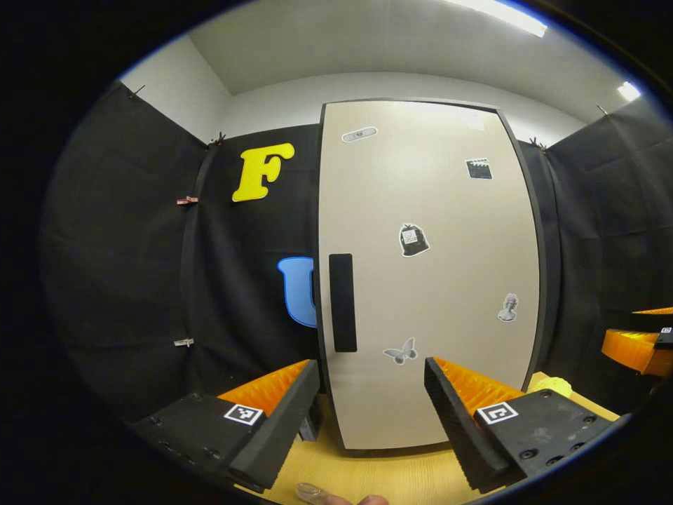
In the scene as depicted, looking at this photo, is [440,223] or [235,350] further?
[235,350]

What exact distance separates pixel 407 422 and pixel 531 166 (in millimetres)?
1270

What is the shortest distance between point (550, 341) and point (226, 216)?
5.187 ft

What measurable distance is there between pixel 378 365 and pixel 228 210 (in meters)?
0.90

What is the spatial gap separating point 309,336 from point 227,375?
0.52 m

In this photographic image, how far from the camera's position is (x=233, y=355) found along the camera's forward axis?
0.83 metres

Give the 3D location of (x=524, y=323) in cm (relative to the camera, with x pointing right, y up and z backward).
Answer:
(30.1, -13.5, -25.2)

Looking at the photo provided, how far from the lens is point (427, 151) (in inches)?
12.66

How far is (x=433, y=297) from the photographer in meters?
0.30

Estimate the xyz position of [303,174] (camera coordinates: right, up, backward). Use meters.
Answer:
(-0.145, 0.369, -0.884)

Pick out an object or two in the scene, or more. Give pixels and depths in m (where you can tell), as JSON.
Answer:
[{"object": "dark vertical handle", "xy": [343, 302], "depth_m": 0.324}, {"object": "wooden table", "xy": [385, 477]}]

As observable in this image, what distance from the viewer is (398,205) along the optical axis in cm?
32.3

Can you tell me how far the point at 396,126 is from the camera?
0.34 metres

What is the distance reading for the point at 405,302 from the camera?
30.7 cm

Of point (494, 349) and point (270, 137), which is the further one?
point (270, 137)

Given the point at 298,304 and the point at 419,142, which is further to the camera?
the point at 298,304

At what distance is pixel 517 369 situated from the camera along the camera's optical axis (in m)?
0.24

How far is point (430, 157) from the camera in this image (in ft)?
1.05
